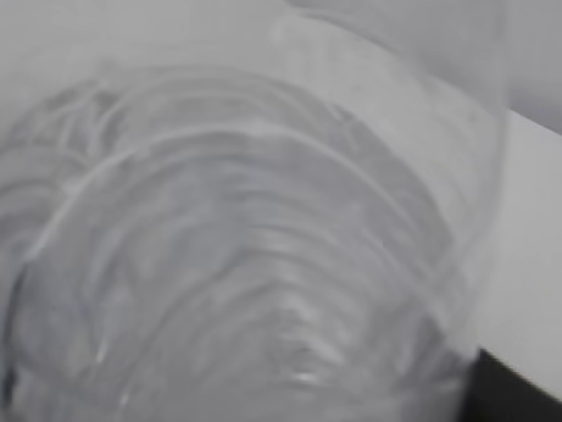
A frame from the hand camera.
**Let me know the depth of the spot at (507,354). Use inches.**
Around 11.0 inches.

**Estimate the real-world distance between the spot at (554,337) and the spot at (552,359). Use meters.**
I get 0.013 meters.

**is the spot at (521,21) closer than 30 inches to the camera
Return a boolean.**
True

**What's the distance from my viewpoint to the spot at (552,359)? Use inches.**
Its depth is about 11.2 inches.

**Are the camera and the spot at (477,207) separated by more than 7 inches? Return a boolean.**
True

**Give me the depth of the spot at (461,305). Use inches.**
Roughly 11.4 inches.

